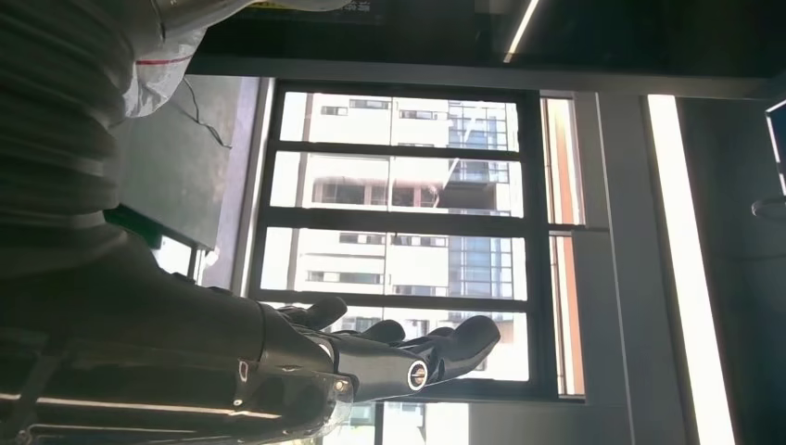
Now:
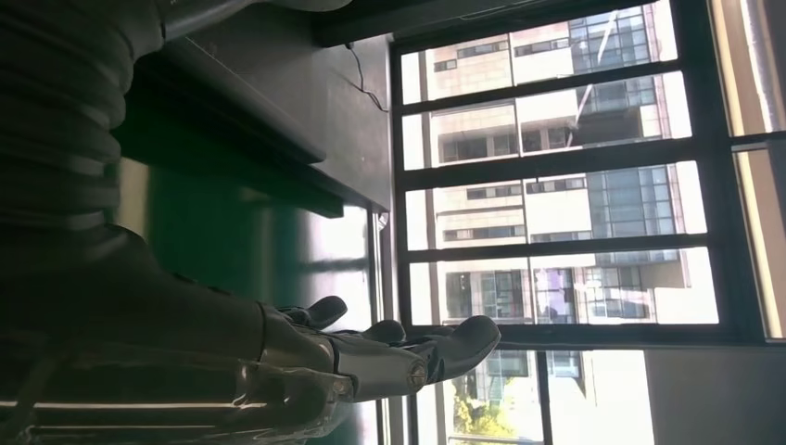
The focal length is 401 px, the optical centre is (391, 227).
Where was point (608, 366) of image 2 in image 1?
[440, 417]
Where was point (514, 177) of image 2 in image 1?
[379, 229]
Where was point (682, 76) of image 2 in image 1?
[520, 167]
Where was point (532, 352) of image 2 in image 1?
[376, 404]
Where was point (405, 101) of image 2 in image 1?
[283, 137]
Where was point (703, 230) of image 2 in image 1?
[525, 298]
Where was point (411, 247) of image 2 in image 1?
[264, 285]
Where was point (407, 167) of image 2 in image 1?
[273, 203]
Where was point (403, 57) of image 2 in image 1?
[288, 94]
